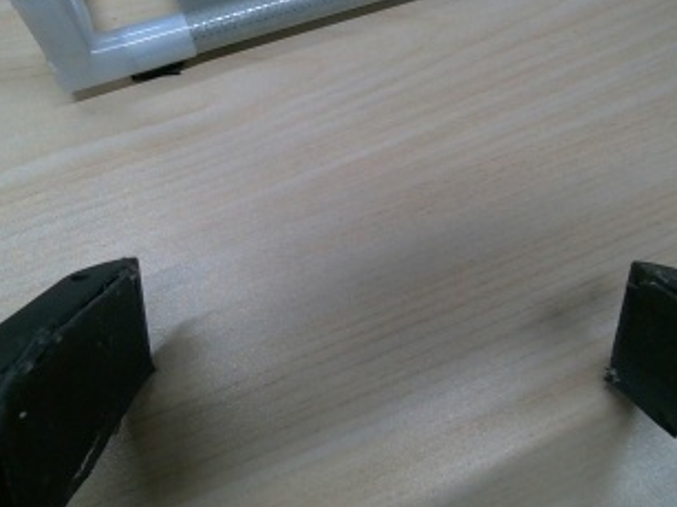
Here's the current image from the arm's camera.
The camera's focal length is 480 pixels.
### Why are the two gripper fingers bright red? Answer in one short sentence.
The gripper fingers aren't red; they are black.

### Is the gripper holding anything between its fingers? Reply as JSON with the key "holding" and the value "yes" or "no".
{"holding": "no"}

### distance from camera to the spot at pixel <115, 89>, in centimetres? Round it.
~13 centimetres

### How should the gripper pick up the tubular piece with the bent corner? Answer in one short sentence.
Close the jaws gently across a straight stretch of the tube, away from the corner.

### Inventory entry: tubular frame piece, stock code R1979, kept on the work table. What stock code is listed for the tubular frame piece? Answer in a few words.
R1979

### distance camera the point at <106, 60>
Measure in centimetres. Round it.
~12 centimetres

